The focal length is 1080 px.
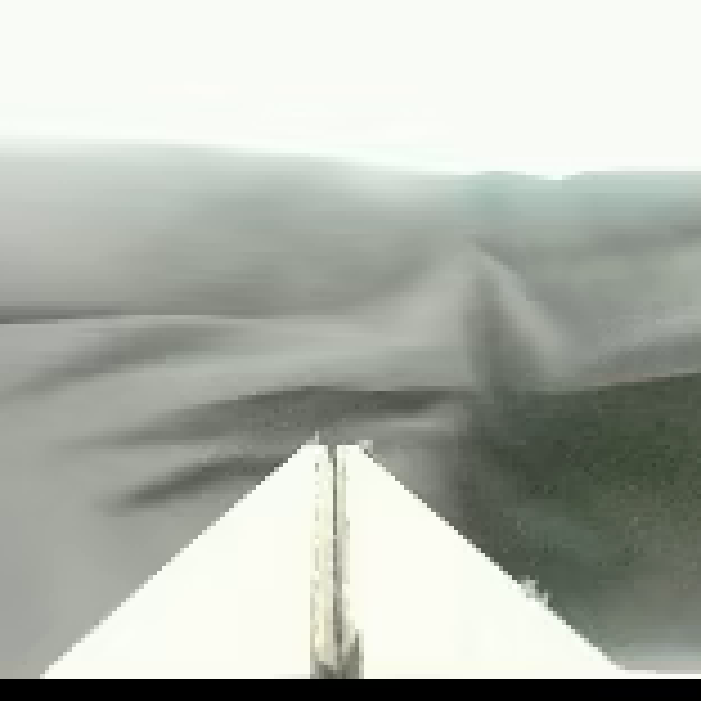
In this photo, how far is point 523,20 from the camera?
39.3 cm

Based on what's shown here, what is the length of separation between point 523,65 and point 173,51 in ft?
0.480

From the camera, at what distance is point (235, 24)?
0.318 metres

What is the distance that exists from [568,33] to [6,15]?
219 millimetres

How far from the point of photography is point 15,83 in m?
0.281

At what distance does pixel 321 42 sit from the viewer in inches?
13.34

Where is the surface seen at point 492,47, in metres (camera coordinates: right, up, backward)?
(0.051, 0.109, -0.385)

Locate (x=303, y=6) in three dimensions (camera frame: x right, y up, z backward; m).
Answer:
(-0.015, 0.107, -0.331)

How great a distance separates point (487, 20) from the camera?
383mm

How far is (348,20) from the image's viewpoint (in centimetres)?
34.4

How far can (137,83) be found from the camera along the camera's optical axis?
302mm

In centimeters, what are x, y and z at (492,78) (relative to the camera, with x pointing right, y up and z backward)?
(5.1, 9.8, -38.7)

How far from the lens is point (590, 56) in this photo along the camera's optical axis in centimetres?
41.6

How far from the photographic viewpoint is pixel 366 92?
35.3 cm
